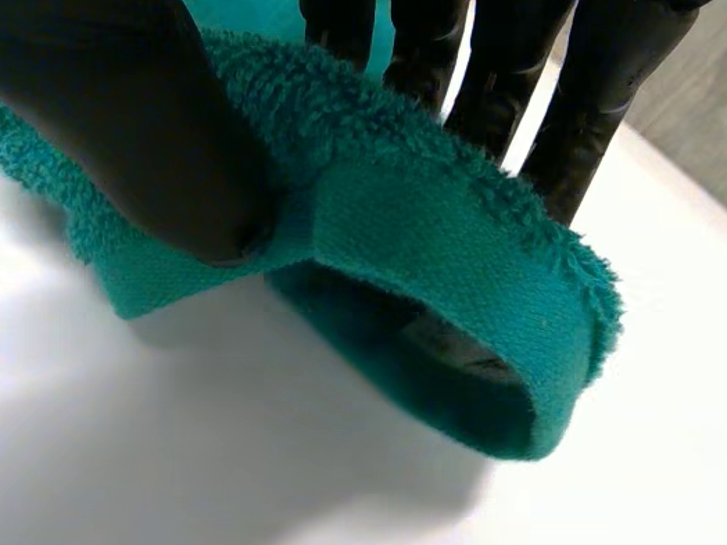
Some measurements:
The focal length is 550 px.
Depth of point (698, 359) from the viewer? 11.6 inches
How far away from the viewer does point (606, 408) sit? 8.6 inches
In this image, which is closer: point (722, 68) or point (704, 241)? point (704, 241)
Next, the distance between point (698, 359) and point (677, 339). 0.6 inches
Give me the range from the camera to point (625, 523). 7.0 inches
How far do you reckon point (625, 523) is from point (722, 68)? 24.8 inches
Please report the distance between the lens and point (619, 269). 12.8 inches
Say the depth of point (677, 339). 11.8 inches
